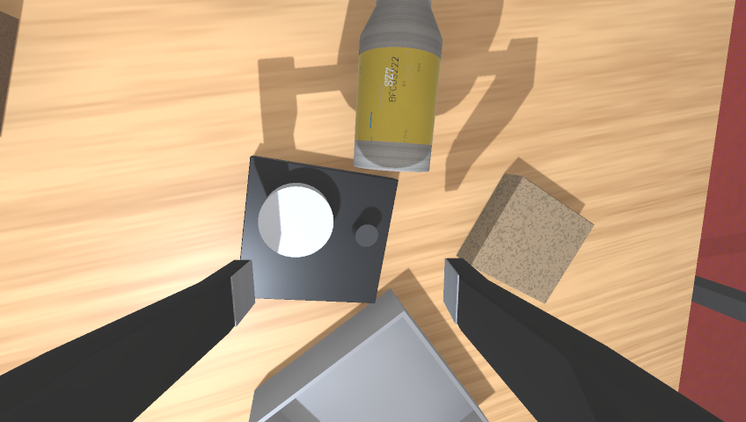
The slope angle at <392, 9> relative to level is 42°.
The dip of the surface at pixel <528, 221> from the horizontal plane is 0°.
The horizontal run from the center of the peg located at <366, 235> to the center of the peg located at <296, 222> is 0.04 meters.
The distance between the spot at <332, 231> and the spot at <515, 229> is 0.13 meters.
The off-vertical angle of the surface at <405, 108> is 85°.
